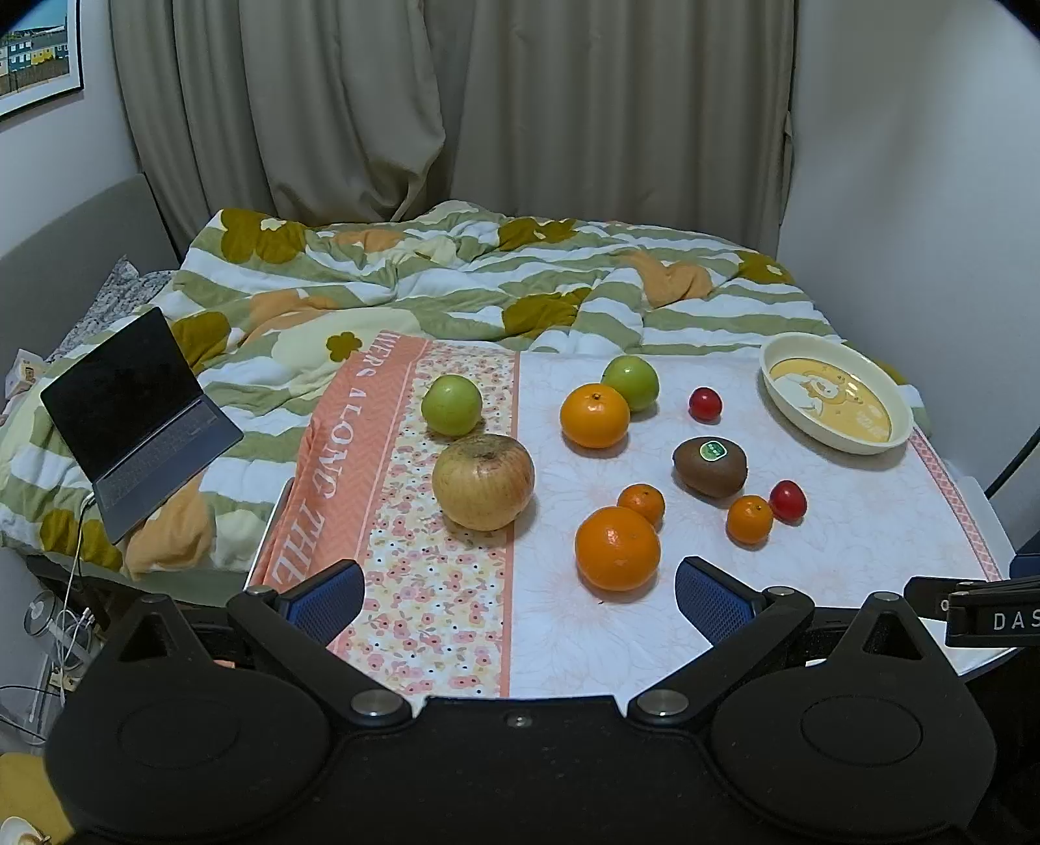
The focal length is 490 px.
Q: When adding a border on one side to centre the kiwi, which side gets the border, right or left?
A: right
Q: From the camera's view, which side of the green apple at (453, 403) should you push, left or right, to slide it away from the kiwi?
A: right
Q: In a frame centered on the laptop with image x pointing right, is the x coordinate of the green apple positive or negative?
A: positive
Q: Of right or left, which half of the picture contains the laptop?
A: left
